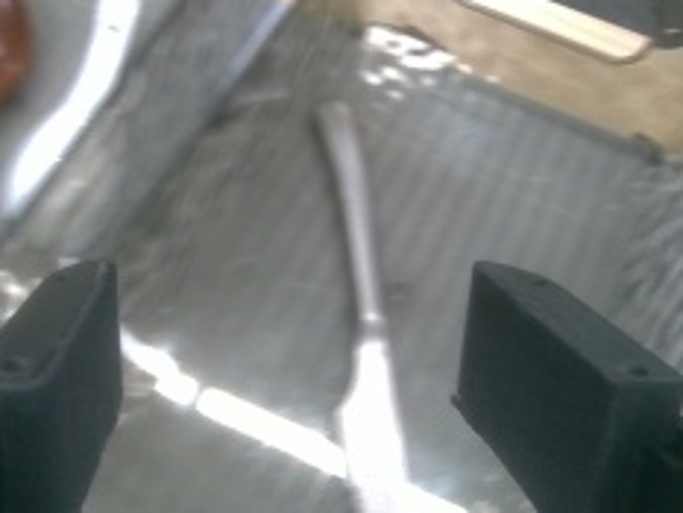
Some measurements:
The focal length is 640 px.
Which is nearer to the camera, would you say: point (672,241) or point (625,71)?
Point (672,241)
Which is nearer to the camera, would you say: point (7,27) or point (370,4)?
Point (7,27)
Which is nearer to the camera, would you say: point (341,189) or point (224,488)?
Point (224,488)
